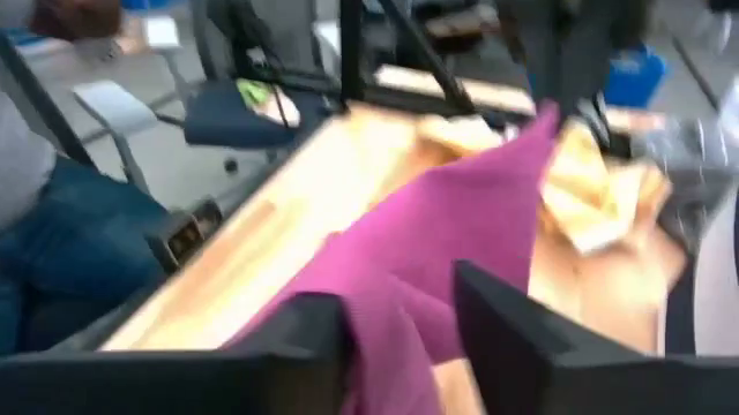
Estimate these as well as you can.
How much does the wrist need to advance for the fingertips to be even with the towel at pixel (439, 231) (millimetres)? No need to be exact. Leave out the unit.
36
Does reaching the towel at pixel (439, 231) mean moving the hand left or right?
right
